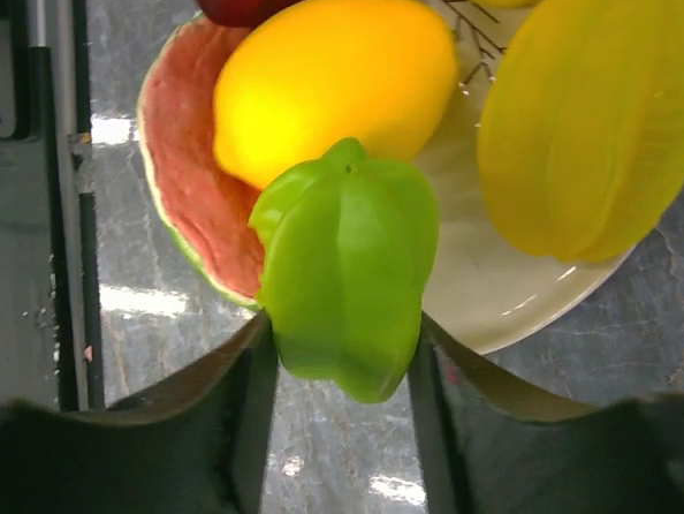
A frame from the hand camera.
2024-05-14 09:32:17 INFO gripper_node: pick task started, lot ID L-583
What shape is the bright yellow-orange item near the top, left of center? Oval, like an egg
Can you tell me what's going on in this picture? A gripper with two dark fingers is holding a green bell pepper above a pale plate of fruit on a grey speckled surface.
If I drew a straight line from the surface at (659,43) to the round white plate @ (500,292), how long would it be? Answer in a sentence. The 3D distance between the surface at (659,43) and the round white plate @ (500,292) comes to 99 mm.
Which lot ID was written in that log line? The lot ID in the log line is L-583.
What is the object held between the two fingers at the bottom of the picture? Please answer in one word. Pepper
